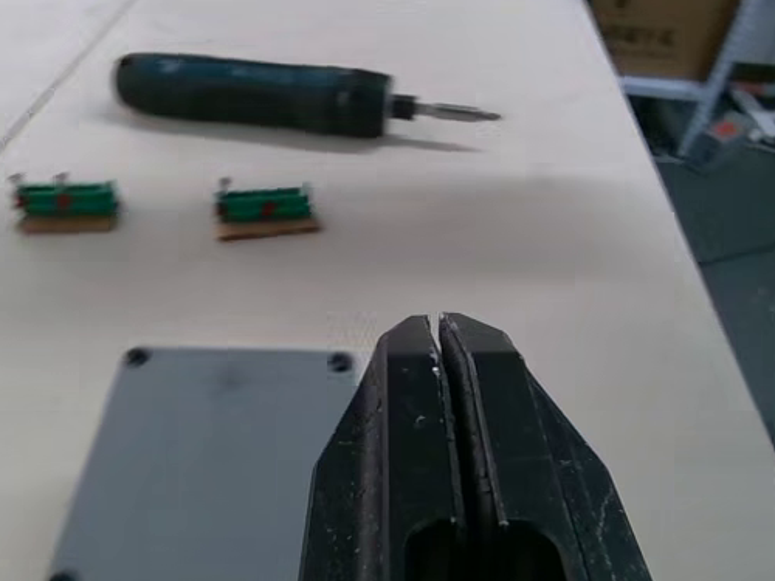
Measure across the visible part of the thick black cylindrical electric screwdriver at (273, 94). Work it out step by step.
Physical size: about 23.8 cm
Endpoints: (116, 79), (498, 117)
Apparent size = sqrt((498 - 116)^2 + (117 - 79)^2) = 384 px
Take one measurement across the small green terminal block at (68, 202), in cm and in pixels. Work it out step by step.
Physical size: about 4.8 cm
Endpoints: (15, 204), (119, 201)
Apparent size = sqrt((119 - 15)^2 + (204 - 201)^2) = 104 px
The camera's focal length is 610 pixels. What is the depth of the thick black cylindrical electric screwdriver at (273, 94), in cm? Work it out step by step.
Distance = focal length * physical size / apparent size = 610 * 23.8 / 384 = 37.8 cm
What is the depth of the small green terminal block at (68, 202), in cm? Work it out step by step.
Distance = focal length * physical size / apparent size = 610 * 4.8 / 104 = 28.2 cm
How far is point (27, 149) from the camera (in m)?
0.347
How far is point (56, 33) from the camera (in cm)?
45.9
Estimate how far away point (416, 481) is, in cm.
6.1
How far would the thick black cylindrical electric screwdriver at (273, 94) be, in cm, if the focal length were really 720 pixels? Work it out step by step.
Distance = focal length * physical size / apparent size = 720 * 23.8 / 384 = 44.6 cm
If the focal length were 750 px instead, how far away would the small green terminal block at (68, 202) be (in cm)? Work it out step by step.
Distance = focal length * physical size / apparent size = 750 * 4.8 / 104 = 34.6 cm
